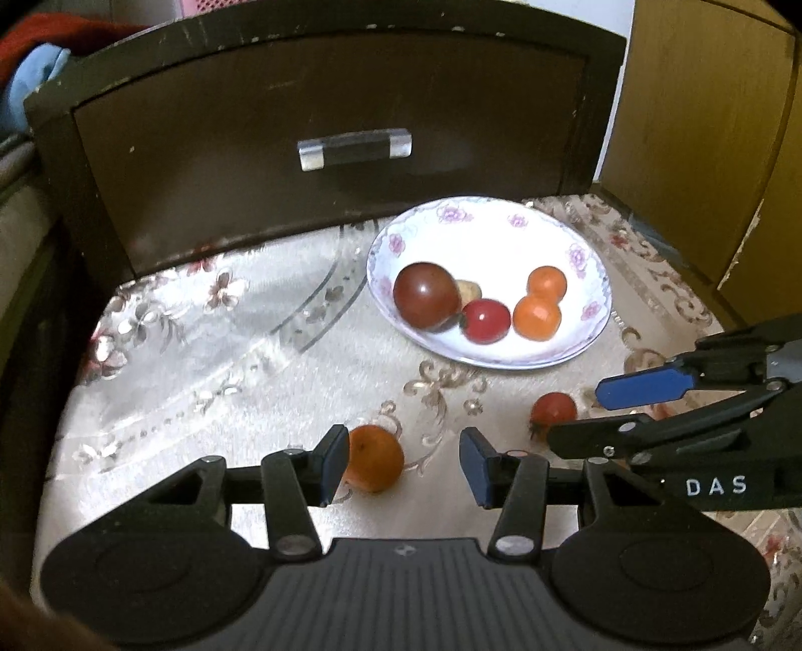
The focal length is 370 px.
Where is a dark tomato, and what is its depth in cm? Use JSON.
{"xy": [424, 290], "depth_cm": 21.9}
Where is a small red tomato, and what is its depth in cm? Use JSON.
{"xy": [485, 319], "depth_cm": 23.1}
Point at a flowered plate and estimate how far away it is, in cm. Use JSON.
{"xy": [491, 243], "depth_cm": 30.6}
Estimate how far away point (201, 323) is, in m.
0.260
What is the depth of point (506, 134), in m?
0.297
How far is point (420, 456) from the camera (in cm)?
20.7
